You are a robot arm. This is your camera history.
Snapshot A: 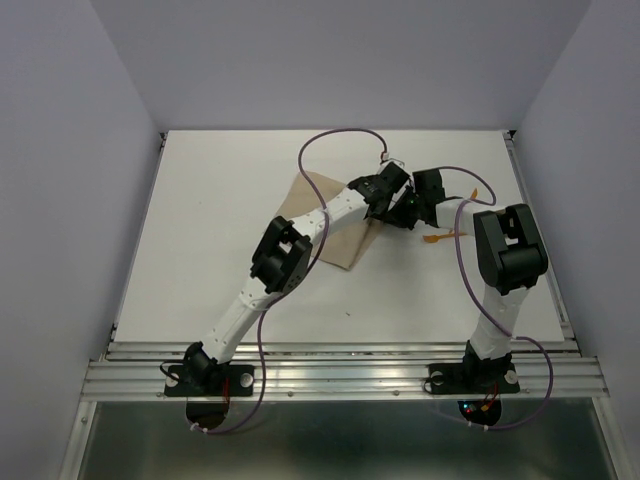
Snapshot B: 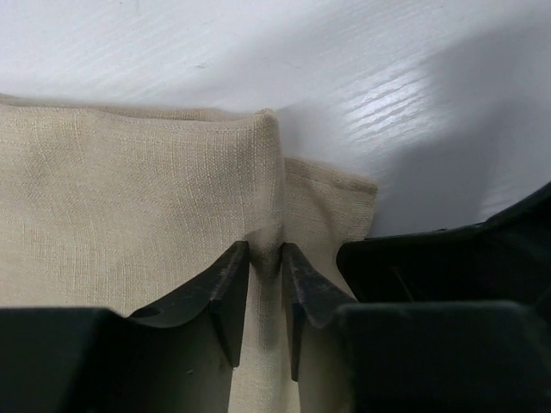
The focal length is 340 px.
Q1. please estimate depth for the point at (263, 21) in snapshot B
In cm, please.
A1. 15 centimeters

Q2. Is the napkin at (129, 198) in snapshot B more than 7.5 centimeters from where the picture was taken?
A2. Yes

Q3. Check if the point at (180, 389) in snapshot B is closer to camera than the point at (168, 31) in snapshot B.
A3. Yes

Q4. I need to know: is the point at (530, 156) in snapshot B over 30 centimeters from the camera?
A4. No

